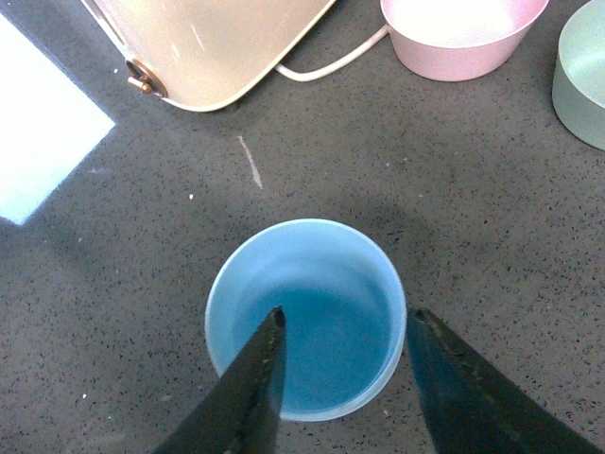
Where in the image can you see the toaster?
(209, 48)

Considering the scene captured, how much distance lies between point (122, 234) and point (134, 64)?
13.4 centimetres

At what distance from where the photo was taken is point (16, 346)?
0.278 m

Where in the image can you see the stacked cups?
(312, 256)

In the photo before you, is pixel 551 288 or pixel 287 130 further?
pixel 287 130

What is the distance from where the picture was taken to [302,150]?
0.295 m

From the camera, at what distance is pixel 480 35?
0.985 feet

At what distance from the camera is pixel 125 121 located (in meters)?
0.350

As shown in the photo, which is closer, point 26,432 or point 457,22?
point 26,432

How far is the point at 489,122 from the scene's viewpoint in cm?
27.3

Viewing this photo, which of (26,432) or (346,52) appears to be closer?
(26,432)

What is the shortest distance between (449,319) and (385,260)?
0.117 metres

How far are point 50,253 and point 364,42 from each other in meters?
0.319

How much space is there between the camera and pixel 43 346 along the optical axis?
0.273 m

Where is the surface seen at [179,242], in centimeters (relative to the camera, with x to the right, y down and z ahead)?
(-9.3, 0.8, 28.4)

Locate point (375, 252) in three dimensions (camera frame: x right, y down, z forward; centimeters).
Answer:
(2.7, 0.8, 14.1)

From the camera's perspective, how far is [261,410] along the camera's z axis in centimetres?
6.7

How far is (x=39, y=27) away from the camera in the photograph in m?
0.446

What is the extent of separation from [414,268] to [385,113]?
0.418 feet
